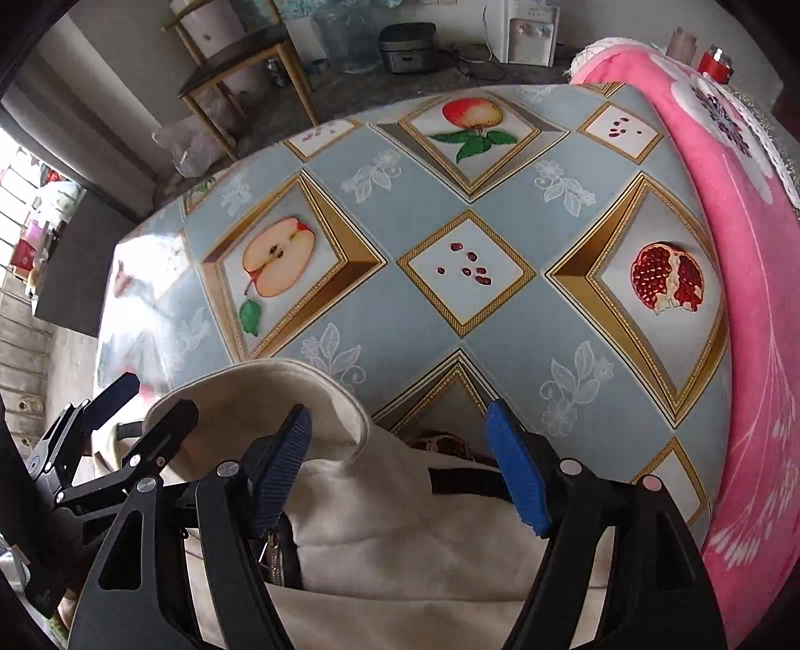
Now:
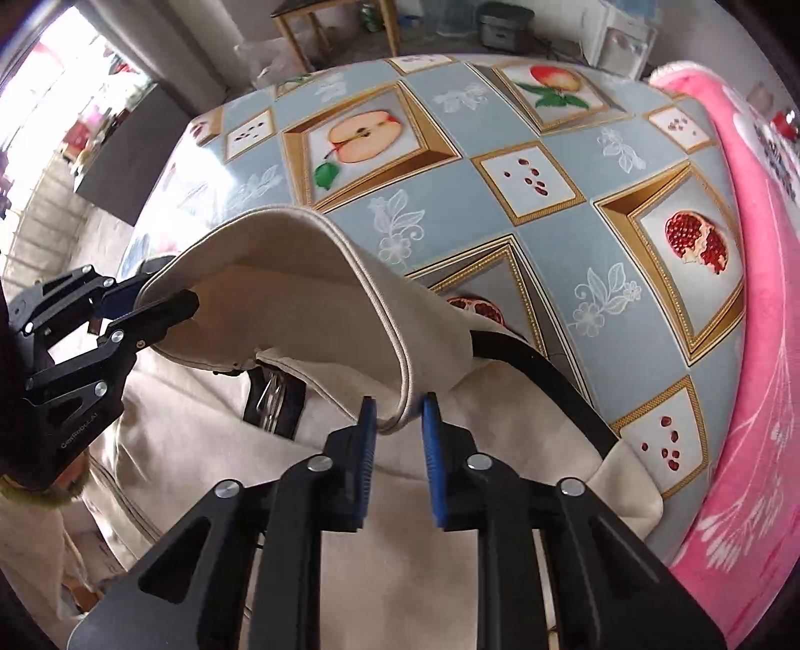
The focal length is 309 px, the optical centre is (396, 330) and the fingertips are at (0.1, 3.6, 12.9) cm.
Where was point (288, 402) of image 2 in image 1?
[284, 552]
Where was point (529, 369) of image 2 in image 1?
[500, 494]
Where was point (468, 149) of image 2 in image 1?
[391, 248]
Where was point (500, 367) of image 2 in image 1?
[473, 500]
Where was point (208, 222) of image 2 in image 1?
[157, 382]
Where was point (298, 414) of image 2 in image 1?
[298, 564]
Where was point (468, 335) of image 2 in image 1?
[428, 474]
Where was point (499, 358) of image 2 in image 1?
[470, 494]
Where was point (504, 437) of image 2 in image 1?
[491, 552]
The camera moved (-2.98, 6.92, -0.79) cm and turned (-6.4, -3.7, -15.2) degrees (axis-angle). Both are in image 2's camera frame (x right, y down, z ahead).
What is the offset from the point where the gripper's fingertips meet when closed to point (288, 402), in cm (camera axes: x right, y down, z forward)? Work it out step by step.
Match in image 1: (284, 552)
Lens distortion: too large to triangulate
Estimated depth ≈ 18.7 cm
Right of the camera ≈ -7.0 cm
Down from the camera ≈ 4.7 cm
Offset = (right, down, depth) - fingertips = (-7.0, 4.7, 18.7) - (0.1, 3.6, 12.9) = (-7.1, 1.1, 5.8) cm
Is that point where the fingertips would close? no
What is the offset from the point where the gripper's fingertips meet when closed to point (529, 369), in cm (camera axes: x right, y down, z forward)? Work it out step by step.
Match in image 1: (500, 494)
Lens distortion: too large to triangulate
Estimated depth ≈ 16.3 cm
Right of the camera ≈ 7.5 cm
Down from the camera ≈ 2.2 cm
Offset = (right, down, depth) - fingertips = (7.5, 2.2, 16.3) - (0.1, 3.6, 12.9) = (7.4, -1.4, 3.4) cm
Is that point where the fingertips would close? no
